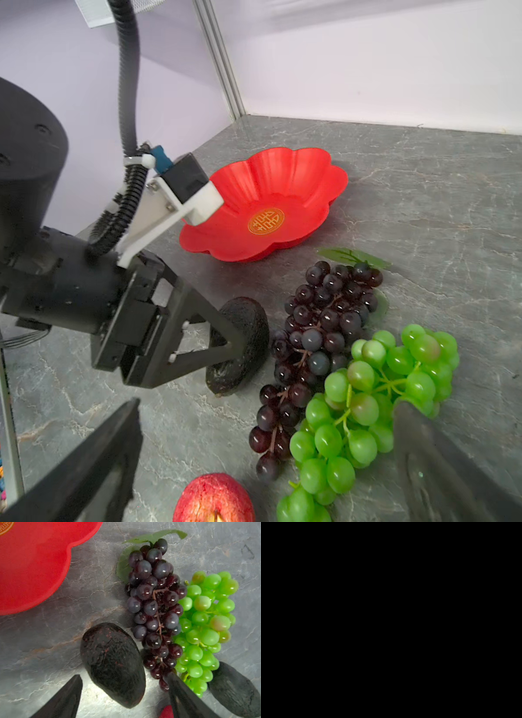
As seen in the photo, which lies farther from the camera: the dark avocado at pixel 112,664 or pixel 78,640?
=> pixel 78,640
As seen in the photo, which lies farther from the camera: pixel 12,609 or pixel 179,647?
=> pixel 179,647
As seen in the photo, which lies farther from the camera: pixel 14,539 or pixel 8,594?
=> pixel 14,539
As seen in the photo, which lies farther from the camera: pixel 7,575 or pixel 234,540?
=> pixel 234,540
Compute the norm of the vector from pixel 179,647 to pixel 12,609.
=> 0.172 m
